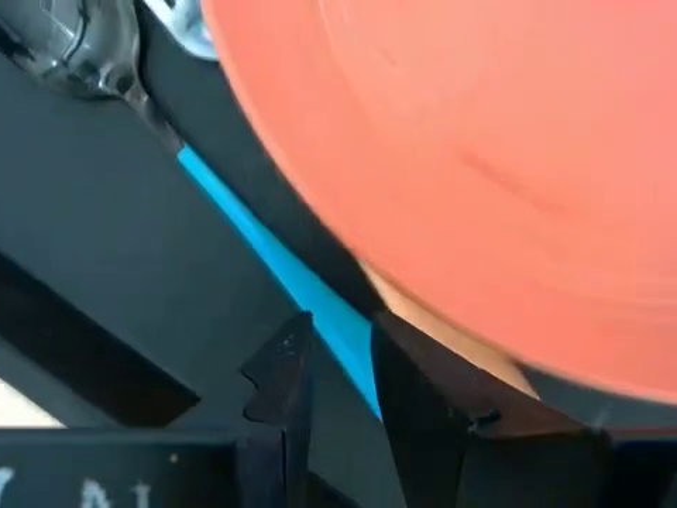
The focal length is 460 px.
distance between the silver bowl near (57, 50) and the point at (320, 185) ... 9.3 cm.
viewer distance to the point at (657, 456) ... 3.7 cm.
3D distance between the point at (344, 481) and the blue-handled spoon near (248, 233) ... 8.4 cm.
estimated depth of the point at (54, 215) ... 13.9 cm.
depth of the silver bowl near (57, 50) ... 13.0 cm.
